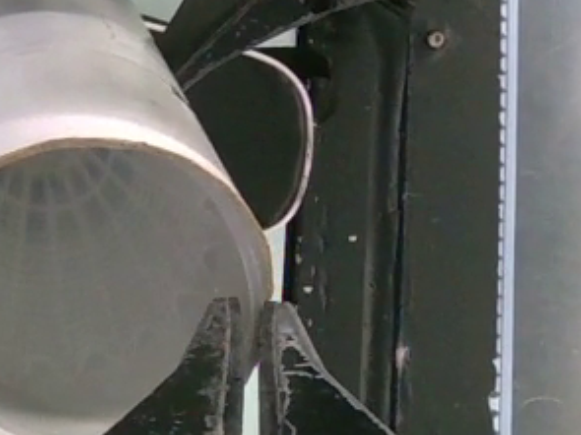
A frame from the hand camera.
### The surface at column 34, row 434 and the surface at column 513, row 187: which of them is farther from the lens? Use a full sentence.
When the surface at column 34, row 434 and the surface at column 513, row 187 are compared by camera distance, the farther is the surface at column 513, row 187.

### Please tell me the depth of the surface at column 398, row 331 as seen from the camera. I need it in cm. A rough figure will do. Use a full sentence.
Relative to the camera, the surface at column 398, row 331 sits at a depth of 48cm.

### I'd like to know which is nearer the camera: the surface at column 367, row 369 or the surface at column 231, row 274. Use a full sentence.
Out of the surface at column 367, row 369 and the surface at column 231, row 274, closest to the camera is the surface at column 231, row 274.

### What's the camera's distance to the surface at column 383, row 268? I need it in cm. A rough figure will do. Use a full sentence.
Seen from the camera, the surface at column 383, row 268 lies at a depth of 48cm.

